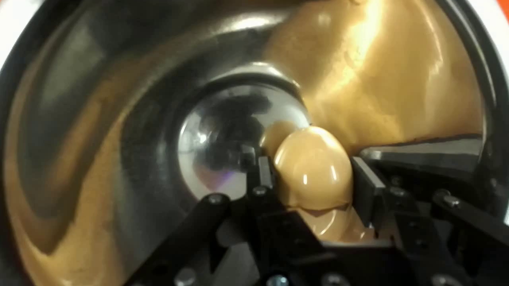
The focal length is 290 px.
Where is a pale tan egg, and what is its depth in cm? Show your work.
Location: (311, 161)
Edges: (307, 127), (319, 210)
Size in the image = √((319 - 307)² + (210 - 127)²) = 84 px
Real size ≈ 4.3 cm
Distance from the camera = focal length × real size / size in the image = 290 × 4.3 / 84 = 14.8 cm
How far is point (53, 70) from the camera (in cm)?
9.4
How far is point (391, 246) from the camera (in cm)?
9.9
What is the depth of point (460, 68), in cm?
11.5
